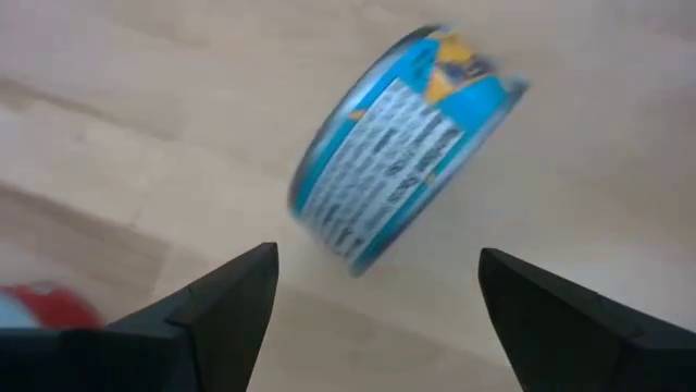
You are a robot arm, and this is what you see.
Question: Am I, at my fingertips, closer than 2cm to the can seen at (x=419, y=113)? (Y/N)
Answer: N

